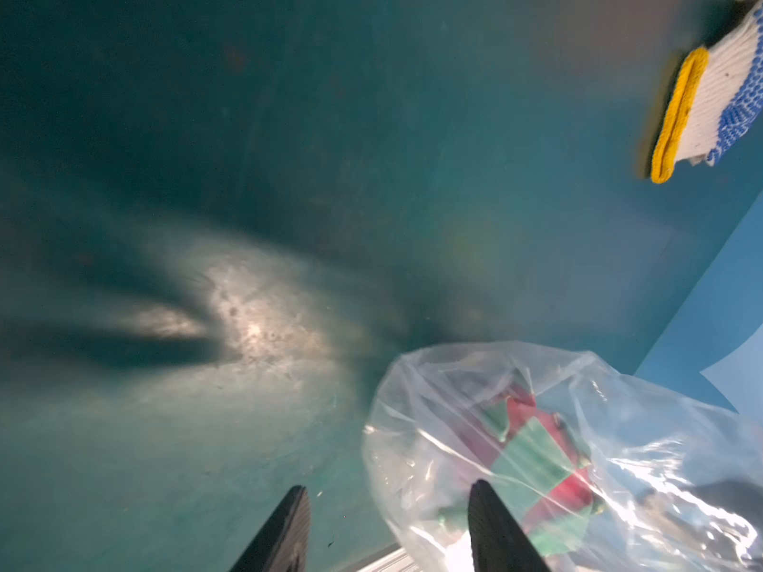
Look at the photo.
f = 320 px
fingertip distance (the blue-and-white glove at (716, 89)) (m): 0.287
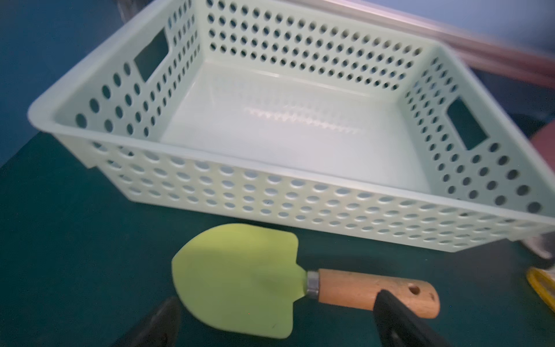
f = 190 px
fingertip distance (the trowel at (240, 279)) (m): 0.057
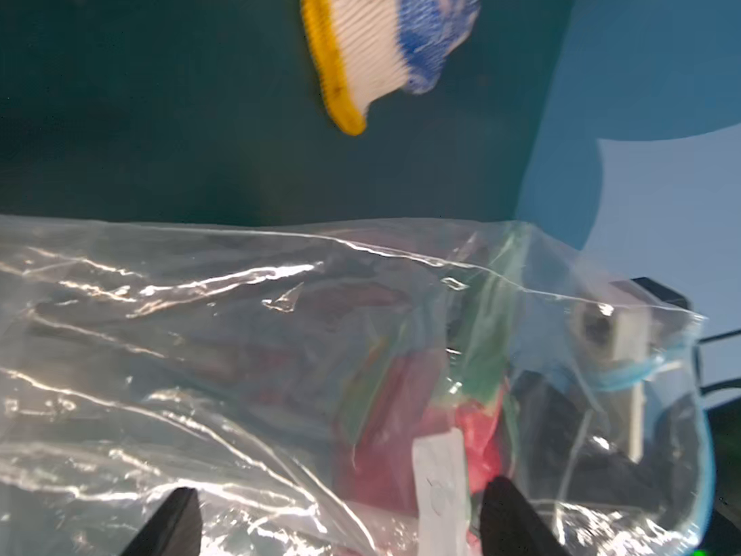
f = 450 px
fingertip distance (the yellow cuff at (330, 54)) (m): 0.166
